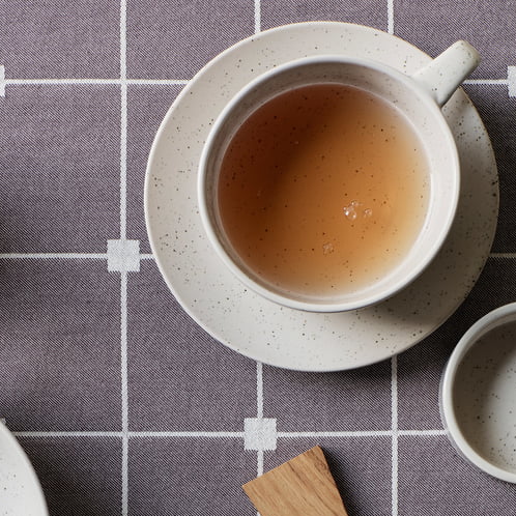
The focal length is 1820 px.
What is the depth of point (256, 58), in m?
0.787
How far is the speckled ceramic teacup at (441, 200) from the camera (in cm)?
76.5
